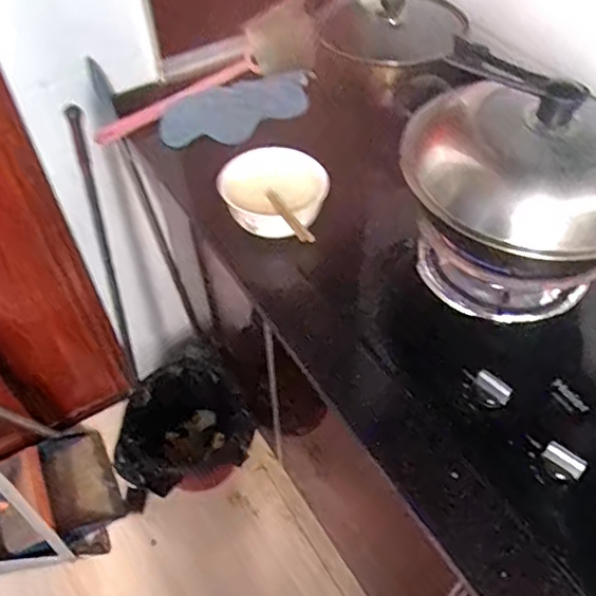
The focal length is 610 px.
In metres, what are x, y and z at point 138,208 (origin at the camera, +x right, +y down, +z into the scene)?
(-0.334, -0.188, 1.273)

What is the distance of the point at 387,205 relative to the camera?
49.87 inches

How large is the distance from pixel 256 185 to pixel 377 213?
505 mm

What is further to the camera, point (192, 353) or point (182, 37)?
point (192, 353)

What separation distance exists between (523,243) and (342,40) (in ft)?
1.964

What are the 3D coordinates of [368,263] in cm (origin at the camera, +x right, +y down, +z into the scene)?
(15.8, -7.7, 136.3)

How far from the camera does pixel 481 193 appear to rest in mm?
705

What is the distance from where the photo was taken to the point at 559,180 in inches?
26.86

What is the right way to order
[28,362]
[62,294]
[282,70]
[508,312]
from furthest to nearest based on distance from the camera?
[28,362]
[62,294]
[282,70]
[508,312]

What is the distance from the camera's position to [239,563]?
150.1 cm

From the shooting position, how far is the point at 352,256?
1.340 m

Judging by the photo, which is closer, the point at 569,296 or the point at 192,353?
the point at 569,296

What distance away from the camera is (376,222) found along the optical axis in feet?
4.245

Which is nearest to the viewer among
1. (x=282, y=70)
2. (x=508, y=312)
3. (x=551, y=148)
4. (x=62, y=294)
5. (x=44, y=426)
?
(x=551, y=148)

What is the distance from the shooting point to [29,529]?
1334 mm

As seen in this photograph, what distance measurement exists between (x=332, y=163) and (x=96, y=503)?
998 mm

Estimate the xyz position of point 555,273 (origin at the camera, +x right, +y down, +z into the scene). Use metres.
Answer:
(0.293, -0.028, 0.691)

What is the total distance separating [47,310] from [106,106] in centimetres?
46.2

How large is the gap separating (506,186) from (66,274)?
827 millimetres

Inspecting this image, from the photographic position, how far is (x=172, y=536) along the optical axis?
1.458m

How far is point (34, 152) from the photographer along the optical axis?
43.49 inches

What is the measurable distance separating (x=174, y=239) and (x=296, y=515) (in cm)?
73.4

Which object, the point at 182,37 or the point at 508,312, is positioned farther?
the point at 182,37
